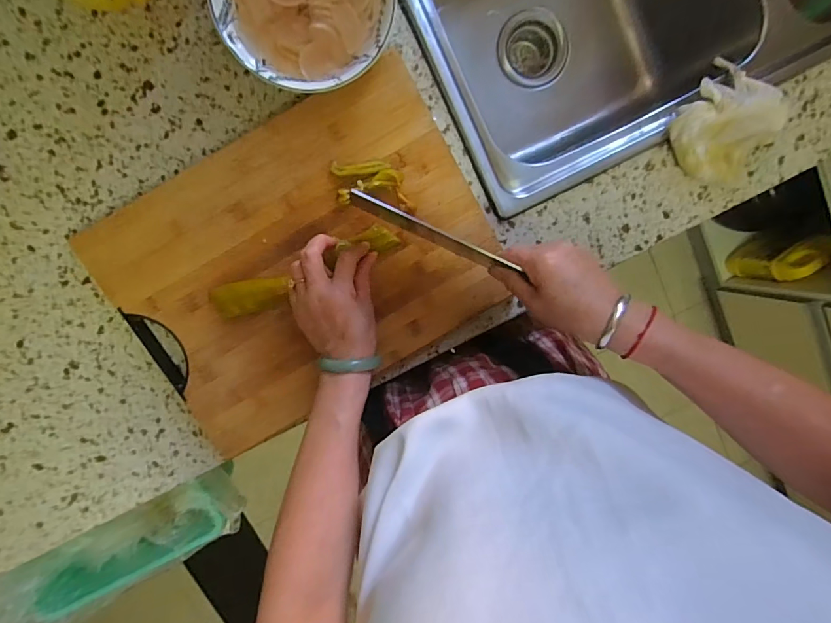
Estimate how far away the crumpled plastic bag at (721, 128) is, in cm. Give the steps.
Edges: (758, 80), (687, 176)
Actual size ≈ 13.4 cm
Apparent size = sqrt((758 - 687)^2 + (176 - 80)^2) = 119 px
Focal length ≈ 440 px
Distance = focal length * actual size / apparent size = 440 * 13.4 / 119 = 49.5 cm
